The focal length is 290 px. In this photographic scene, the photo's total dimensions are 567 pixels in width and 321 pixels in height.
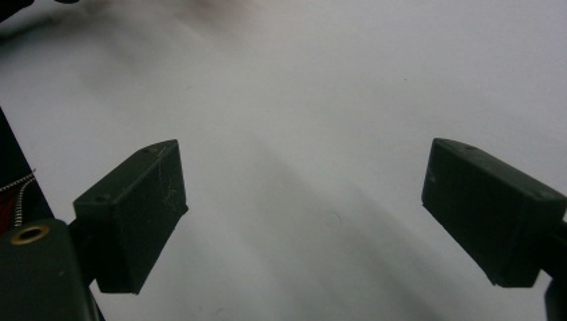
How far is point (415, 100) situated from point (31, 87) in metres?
0.266

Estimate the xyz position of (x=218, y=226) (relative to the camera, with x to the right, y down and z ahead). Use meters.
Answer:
(-0.031, 0.032, 0.140)

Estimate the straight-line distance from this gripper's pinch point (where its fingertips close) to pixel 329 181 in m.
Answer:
0.032

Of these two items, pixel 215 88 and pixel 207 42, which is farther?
pixel 207 42

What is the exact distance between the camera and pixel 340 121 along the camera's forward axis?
15.6 cm

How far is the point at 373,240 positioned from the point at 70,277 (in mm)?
107

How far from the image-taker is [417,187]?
0.131 meters

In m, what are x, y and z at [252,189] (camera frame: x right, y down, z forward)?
(-0.016, 0.015, 0.146)

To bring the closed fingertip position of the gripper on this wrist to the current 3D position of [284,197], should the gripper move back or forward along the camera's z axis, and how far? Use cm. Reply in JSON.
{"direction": "forward", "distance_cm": 2.9}

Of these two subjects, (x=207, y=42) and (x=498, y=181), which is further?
(x=207, y=42)

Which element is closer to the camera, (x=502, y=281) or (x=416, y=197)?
(x=502, y=281)

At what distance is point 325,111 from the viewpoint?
160 mm

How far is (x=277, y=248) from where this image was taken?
130mm

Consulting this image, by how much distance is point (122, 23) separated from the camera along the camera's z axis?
237mm

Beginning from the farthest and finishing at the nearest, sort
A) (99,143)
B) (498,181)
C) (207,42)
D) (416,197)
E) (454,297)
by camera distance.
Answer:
(207,42)
(99,143)
(416,197)
(454,297)
(498,181)

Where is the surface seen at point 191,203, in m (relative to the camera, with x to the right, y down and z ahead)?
(-0.046, 0.022, 0.148)

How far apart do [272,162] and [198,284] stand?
0.218 feet

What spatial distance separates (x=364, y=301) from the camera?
0.373ft

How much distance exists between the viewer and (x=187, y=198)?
5.92 inches

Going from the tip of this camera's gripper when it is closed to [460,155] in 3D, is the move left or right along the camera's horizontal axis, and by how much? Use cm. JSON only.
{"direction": "right", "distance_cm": 4.1}

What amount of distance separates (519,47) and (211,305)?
8.06 inches

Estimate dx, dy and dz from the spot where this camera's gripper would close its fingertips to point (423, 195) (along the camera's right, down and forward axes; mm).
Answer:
(39, 6, -14)

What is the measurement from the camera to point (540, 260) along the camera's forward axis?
0.065 meters

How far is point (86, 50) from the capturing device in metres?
0.228

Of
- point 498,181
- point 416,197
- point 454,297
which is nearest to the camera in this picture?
point 498,181

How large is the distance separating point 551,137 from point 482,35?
71 mm

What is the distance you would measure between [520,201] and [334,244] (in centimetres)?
7.5
